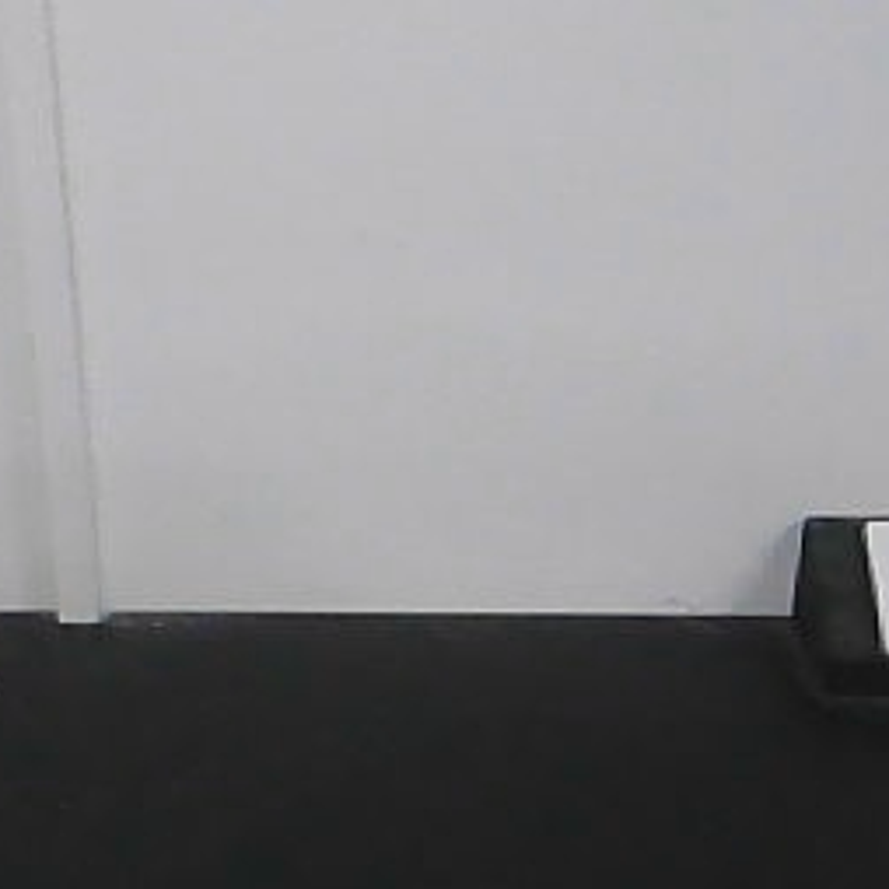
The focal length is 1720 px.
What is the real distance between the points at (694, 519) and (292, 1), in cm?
37.7
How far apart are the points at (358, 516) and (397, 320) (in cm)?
12.8
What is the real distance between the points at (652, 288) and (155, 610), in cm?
35.5
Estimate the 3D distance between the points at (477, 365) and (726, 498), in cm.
16.9
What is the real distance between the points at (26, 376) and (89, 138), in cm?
14.4
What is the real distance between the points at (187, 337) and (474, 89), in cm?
21.5
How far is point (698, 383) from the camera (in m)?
0.986
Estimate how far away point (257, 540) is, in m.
1.040
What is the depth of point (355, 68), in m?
0.914
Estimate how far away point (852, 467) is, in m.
1.008
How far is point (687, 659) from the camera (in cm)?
100.5
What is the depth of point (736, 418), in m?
0.991
